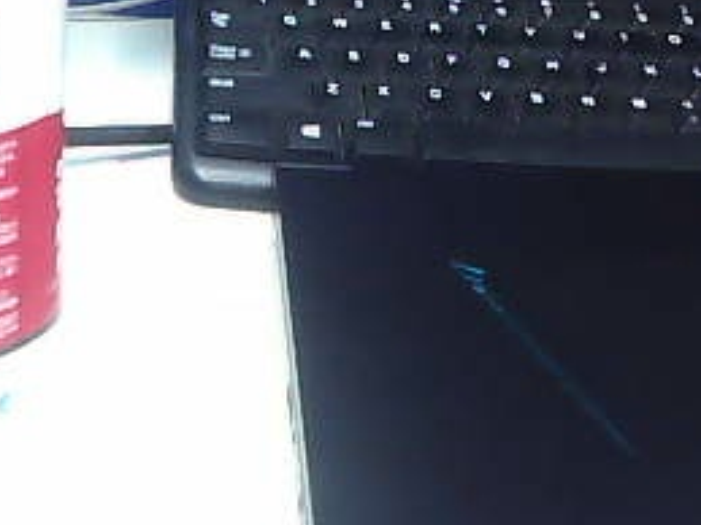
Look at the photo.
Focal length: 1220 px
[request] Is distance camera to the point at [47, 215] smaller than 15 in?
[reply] yes
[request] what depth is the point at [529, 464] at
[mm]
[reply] It's 278 mm away.
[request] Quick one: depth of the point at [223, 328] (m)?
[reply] Depth: 0.323 m.
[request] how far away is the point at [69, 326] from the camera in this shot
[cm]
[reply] That's 31.8 cm.
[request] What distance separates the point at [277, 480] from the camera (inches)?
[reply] Roughly 10.8 in.
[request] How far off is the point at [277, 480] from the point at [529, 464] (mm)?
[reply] About 55 mm.
